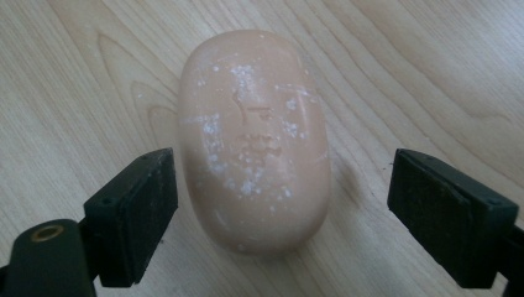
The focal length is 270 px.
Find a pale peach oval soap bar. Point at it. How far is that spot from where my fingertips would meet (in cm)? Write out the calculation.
Where the fingertips would meet: pixel (282, 163), depth ≈ 11.2 cm
Pale peach oval soap bar: pixel (253, 142), depth ≈ 9.6 cm
Ahead = object depth − fingertip depth = 9.6 − 11.2 = -1.6 cm
Right of the fingertips ≈ -1.2 cm
Down from the fingertips ≈ -0.8 cm
Total distance = √(ahead² + right² + down²) = √((-1.6)² + (-1.2)² + (-0.8)²) = 2.2 cm
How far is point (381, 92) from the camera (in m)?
0.128
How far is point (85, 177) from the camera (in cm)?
12.1
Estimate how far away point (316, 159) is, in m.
0.099
